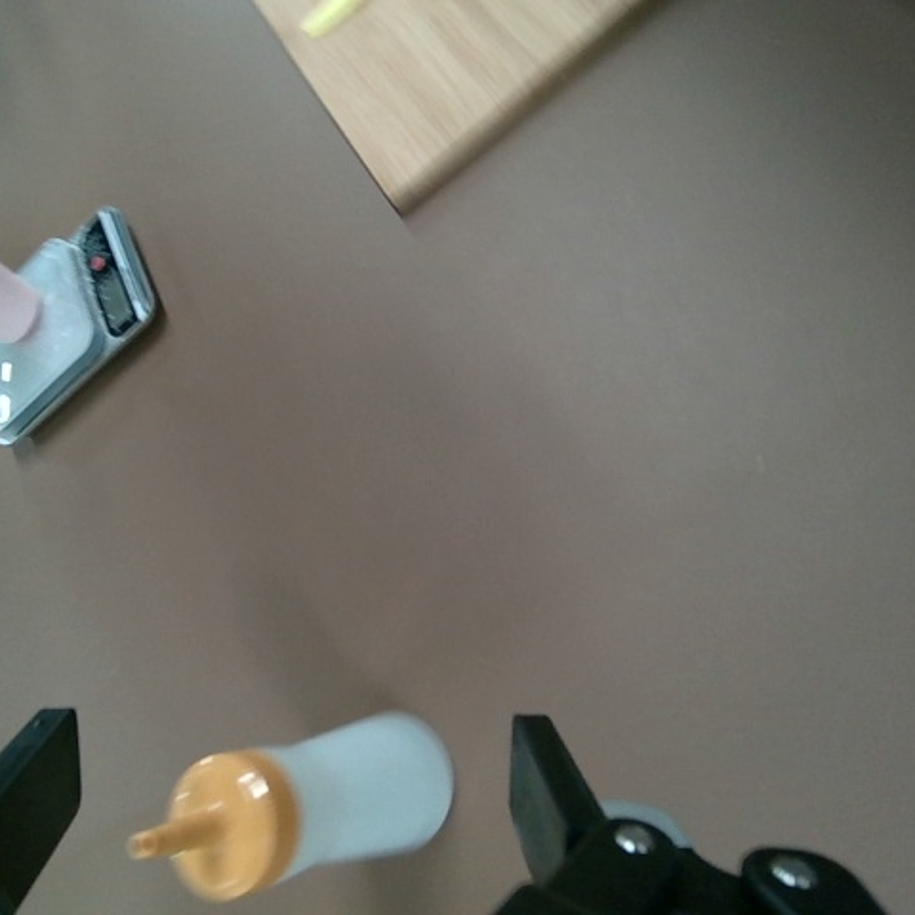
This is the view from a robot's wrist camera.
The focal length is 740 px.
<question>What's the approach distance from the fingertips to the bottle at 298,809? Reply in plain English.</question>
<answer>For the fingertips to be even with the bottle at 298,809, the arm must advance 13.2 cm.</answer>
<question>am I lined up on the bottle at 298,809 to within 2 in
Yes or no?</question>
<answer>no</answer>
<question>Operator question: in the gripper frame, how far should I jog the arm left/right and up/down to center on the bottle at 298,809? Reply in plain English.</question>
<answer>In the tool frame, pointing the fingers straight at the bottle at 298,809 calls for a shift of 0.9 cm to the left and 10.2 cm down.</answer>
